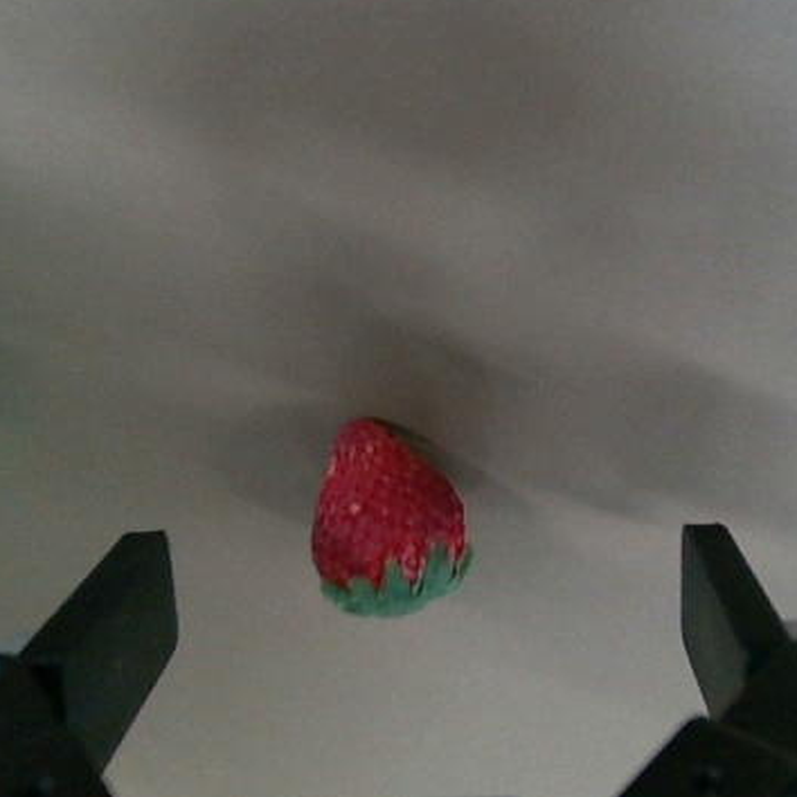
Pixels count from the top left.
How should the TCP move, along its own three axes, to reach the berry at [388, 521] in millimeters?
left: 8, up: 15, back: 1

